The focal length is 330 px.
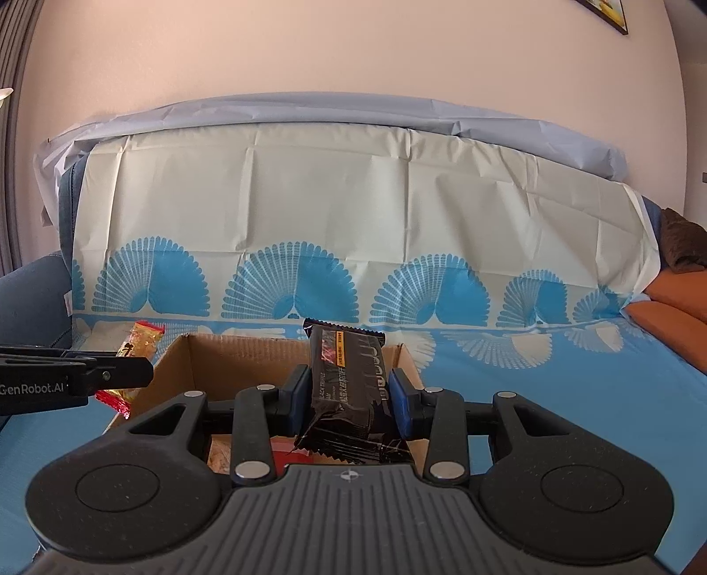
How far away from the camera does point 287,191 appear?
2.027ft

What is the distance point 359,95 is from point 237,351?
0.651m

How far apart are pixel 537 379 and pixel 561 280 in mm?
360

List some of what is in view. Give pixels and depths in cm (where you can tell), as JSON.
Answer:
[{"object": "dark blue armrest", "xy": [31, 291]}, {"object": "black snack bar", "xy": [348, 380], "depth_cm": 13.3}]

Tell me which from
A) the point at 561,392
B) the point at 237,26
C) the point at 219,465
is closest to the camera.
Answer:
the point at 219,465

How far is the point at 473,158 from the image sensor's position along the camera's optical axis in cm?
67.2

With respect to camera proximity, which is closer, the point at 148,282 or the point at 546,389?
the point at 546,389

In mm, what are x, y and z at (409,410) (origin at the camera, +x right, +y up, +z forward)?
(18, -34, 94)

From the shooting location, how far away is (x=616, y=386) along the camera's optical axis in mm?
491

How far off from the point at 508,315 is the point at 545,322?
0.140 m

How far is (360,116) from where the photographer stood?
2.079ft

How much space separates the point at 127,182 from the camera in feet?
1.805

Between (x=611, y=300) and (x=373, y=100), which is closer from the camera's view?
(x=373, y=100)

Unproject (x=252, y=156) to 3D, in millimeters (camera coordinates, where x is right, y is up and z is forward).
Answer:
(-194, 280, 595)

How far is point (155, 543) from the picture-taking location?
0.033 meters

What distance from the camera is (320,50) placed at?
2.198 ft

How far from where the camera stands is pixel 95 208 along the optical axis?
0.535 meters

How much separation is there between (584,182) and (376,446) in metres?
1.001
